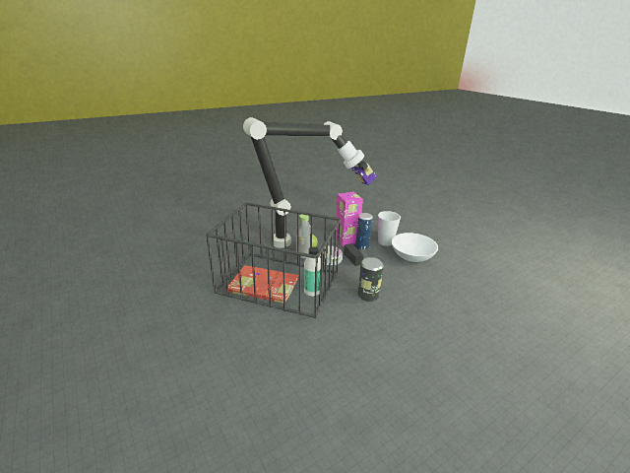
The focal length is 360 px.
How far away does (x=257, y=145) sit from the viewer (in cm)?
113.2

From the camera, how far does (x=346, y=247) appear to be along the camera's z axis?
128.8cm

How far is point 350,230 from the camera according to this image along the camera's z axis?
4.416ft

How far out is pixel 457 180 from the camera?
2.026m

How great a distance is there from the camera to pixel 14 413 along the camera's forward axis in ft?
2.454

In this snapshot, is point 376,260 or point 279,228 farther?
point 279,228

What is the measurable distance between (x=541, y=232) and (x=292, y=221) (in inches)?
41.53

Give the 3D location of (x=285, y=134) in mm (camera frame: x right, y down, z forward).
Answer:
(-97, -340, 1194)

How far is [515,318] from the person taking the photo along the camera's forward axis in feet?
3.408

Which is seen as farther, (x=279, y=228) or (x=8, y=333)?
(x=279, y=228)

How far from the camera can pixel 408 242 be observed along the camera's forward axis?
136.4cm

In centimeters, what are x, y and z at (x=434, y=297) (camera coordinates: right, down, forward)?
(37.3, 18.9, 111.6)

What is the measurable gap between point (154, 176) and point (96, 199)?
0.347m

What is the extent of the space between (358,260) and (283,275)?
1.179 feet

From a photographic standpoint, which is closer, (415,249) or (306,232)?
(306,232)

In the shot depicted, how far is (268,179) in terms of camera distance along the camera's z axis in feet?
3.963

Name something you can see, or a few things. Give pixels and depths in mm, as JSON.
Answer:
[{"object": "block", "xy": [353, 254], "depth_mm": 1248}, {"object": "can", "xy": [363, 231], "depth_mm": 1306}, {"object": "book", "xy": [263, 284], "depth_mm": 1129}]

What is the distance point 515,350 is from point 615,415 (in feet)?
0.732
